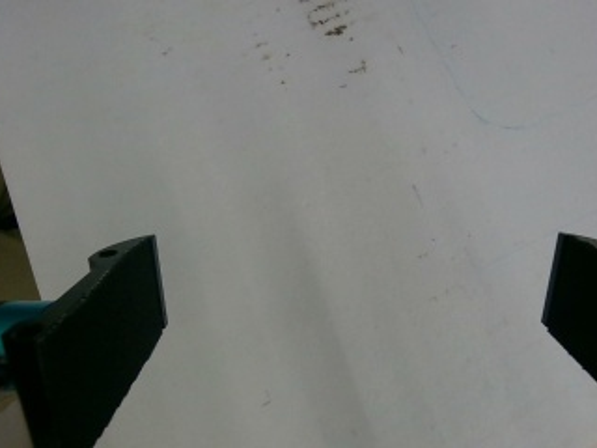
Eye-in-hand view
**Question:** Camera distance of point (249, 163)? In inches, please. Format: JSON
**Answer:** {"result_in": 10}

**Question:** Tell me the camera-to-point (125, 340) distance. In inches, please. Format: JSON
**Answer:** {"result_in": 3}

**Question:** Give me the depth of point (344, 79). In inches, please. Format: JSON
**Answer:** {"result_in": 11}

